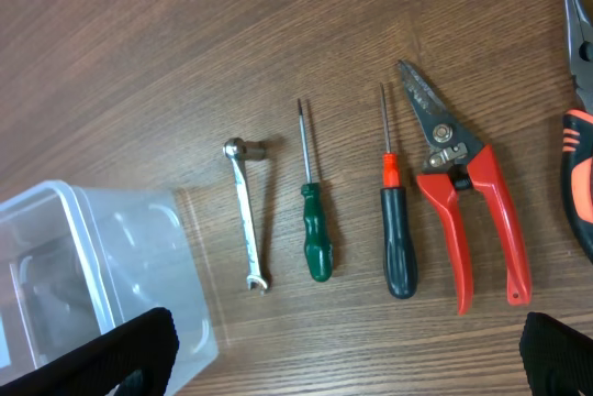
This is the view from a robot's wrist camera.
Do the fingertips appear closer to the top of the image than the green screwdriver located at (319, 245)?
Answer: No.
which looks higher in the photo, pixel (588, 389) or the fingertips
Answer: The fingertips.
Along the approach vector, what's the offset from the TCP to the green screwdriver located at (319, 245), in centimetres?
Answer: 14.8 centimetres.
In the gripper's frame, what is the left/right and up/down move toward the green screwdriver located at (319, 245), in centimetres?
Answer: 2.2 centimetres to the left and 6.8 centimetres down.
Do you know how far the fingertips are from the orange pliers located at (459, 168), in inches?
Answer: 6.4 inches.
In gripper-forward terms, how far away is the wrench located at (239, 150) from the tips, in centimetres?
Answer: 18.2 centimetres.
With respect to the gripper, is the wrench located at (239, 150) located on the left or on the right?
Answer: Left.
